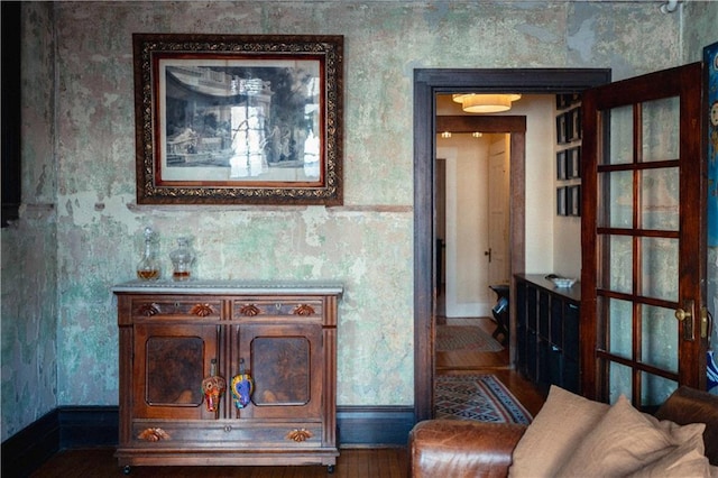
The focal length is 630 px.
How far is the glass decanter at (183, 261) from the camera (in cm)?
392.8
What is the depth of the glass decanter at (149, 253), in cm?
391.6
